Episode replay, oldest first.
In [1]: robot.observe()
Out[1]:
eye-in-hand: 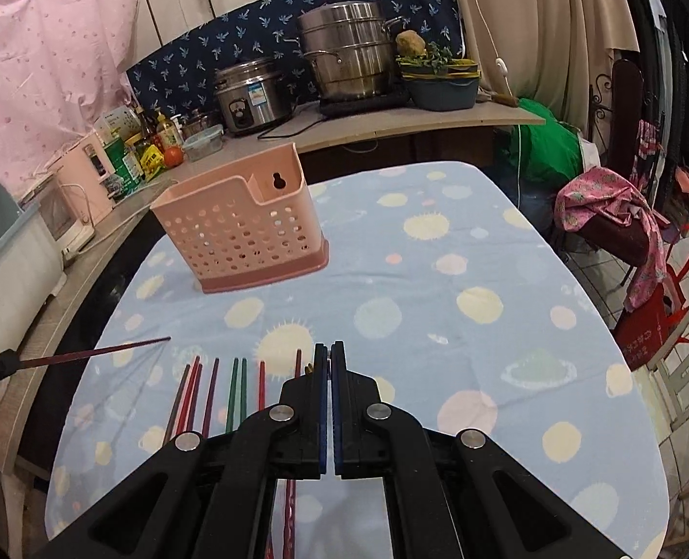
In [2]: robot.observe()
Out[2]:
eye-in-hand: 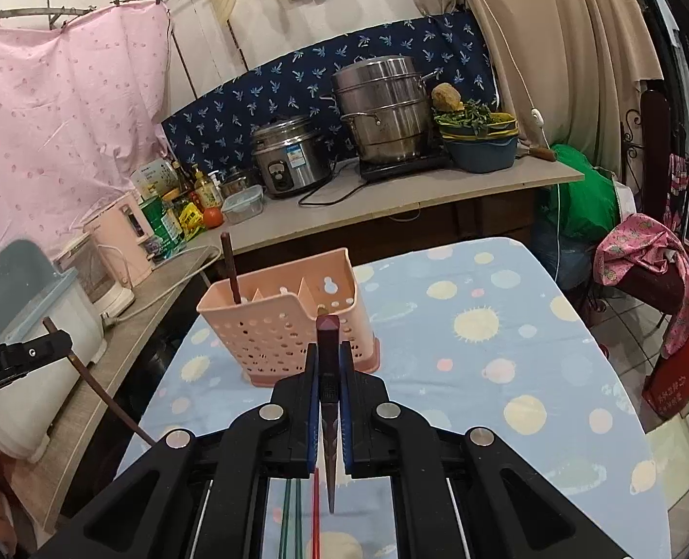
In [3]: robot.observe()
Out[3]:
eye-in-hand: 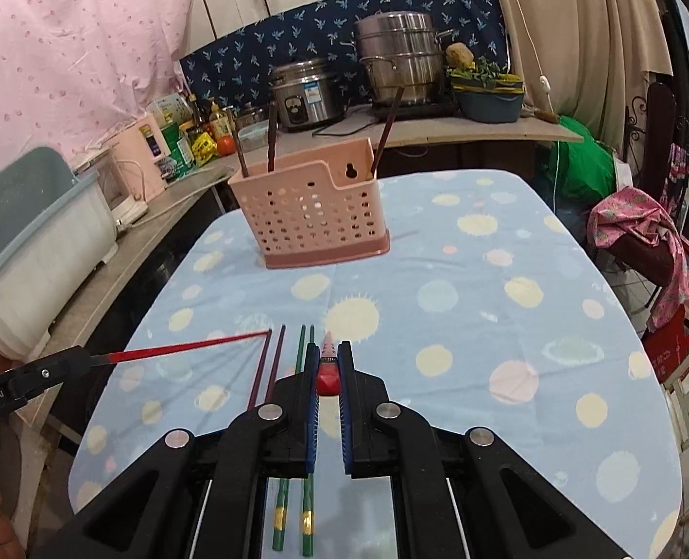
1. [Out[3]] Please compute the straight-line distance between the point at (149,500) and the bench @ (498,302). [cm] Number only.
33.1
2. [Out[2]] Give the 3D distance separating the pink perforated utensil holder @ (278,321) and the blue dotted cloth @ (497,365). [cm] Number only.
25.4
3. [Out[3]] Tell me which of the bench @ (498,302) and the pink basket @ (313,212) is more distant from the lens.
pink basket
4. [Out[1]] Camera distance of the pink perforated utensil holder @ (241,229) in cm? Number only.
32.3
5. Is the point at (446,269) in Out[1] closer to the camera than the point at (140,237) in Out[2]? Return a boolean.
true
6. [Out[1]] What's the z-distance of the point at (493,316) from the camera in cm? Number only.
26.4
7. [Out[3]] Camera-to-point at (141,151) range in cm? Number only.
67.0
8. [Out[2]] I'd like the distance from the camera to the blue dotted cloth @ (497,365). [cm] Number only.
30.7
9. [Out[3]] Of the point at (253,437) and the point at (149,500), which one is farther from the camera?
point at (253,437)
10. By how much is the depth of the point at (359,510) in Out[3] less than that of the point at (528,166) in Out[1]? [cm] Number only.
61.6
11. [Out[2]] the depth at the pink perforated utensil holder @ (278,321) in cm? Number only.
31.7
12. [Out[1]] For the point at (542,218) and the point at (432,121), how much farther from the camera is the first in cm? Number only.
29.0
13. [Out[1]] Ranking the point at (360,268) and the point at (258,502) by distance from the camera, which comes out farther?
point at (360,268)
